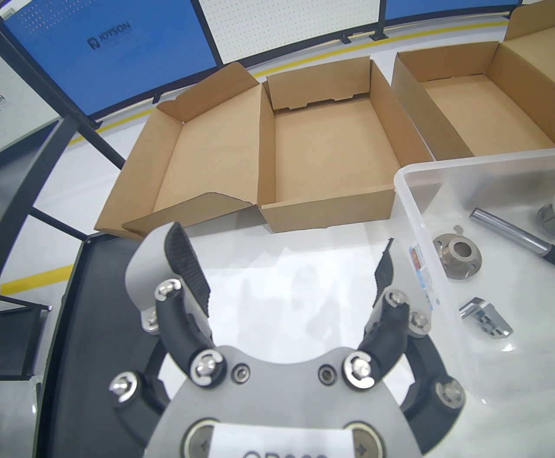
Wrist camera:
the bin located at 402,183 compared to the black cart located at 73,347, nearer: the bin
distant one of the surface at 54,188, the surface at 57,390: the surface at 54,188
3D distance between the black cart located at 73,347 and the bin located at 402,183: 29 inches
the surface at 201,128 to the surface at 137,297 straight line: 15 inches
sensor-to-surface at 73,178 distance: 48 inches
